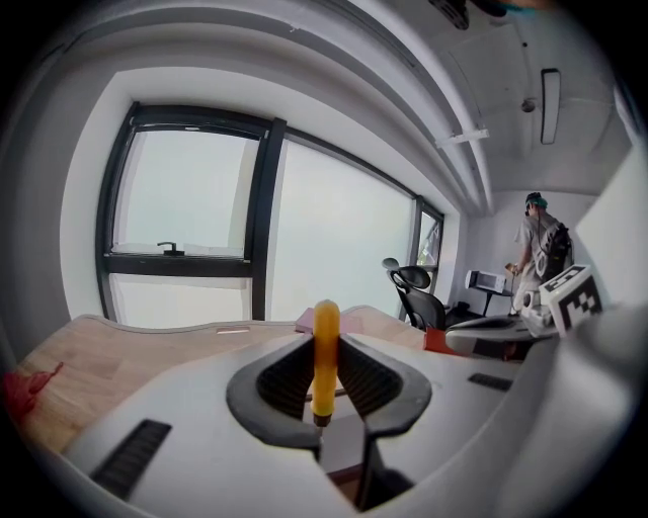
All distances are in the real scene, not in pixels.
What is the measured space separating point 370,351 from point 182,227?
990 millimetres

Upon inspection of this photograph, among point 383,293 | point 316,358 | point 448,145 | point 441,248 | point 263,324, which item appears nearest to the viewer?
point 316,358

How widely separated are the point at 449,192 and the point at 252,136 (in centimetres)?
219.0

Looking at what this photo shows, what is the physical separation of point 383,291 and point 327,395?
1635 millimetres

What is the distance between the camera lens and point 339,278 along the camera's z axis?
1231mm

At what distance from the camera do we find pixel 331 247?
1149 mm

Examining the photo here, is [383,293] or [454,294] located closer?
[383,293]

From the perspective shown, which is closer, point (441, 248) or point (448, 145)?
point (448, 145)

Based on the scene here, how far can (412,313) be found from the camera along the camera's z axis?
3.287ft

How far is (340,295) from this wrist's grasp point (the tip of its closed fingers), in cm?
119.3

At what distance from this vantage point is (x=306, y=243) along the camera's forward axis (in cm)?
103.9

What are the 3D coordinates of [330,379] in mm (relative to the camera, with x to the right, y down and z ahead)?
(6, 91, 97)

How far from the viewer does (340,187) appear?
112.2 centimetres

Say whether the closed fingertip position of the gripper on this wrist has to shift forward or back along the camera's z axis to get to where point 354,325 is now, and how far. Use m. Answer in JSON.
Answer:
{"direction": "forward", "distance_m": 0.438}

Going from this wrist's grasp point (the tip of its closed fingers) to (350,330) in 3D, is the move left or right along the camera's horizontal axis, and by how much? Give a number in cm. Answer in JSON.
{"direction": "right", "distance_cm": 9.2}

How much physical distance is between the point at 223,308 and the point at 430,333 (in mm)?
1048

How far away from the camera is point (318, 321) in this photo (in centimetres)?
9.9

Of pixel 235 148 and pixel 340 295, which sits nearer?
pixel 235 148

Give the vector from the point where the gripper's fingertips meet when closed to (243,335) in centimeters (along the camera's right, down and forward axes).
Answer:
(-27.5, 20.5, 34.1)

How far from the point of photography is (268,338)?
1.504 ft

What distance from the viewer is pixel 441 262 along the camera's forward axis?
213.4 cm

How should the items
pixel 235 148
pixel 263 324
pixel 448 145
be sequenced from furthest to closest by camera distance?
pixel 448 145 > pixel 235 148 > pixel 263 324

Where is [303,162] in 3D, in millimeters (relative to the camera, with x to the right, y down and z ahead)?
(-133, -663, 940)

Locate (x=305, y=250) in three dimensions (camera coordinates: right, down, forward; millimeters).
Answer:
(-120, -59, 1041)

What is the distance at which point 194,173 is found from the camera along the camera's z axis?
2.043 ft

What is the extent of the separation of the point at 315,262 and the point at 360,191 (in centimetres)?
72.9

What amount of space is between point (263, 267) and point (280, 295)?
0.904 feet
